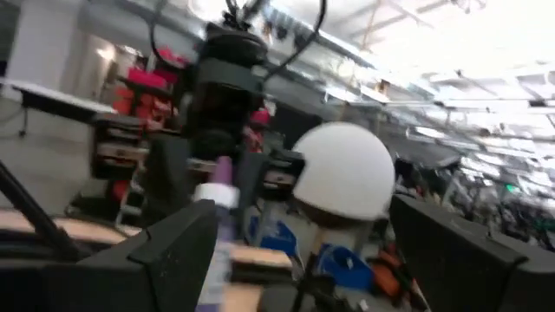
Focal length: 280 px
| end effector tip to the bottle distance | 3 in |
